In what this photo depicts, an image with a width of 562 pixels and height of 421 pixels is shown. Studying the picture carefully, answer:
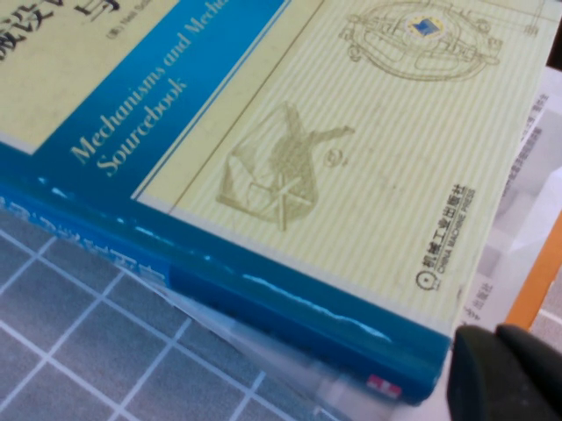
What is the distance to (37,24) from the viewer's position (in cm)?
23.1

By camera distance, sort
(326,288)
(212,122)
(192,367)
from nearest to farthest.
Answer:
(326,288) → (212,122) → (192,367)

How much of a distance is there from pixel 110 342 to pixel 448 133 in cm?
20.2

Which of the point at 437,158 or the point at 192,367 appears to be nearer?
the point at 437,158

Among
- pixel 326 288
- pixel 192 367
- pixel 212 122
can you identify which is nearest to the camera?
pixel 326 288

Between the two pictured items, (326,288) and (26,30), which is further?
(26,30)

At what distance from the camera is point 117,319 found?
292 mm

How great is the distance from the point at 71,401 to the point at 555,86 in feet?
0.91

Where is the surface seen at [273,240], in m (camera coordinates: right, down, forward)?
(-0.001, 0.005, 0.173)

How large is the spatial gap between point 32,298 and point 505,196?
0.25 metres

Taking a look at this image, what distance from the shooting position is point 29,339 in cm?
28.7

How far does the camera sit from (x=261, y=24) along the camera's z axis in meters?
0.23

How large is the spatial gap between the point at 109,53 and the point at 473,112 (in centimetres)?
14.9

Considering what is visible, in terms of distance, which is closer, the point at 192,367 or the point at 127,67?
the point at 127,67

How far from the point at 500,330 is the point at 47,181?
155 mm

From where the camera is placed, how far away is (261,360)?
0.18 m

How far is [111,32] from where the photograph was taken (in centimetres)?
22.8

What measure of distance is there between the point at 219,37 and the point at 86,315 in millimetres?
167

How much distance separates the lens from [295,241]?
17.3 cm

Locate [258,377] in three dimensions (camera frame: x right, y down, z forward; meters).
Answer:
(-0.009, 0.080, 0.276)

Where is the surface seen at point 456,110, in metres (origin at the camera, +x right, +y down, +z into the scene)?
(0.069, -0.044, 0.204)

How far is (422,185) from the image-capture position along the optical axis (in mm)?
184

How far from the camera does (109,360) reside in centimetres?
28.1
